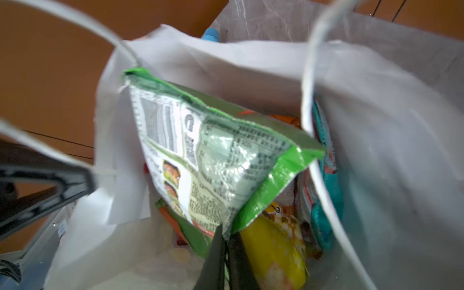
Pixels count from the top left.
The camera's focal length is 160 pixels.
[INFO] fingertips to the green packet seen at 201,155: 4.4cm
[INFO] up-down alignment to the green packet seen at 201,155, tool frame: 3.9cm up
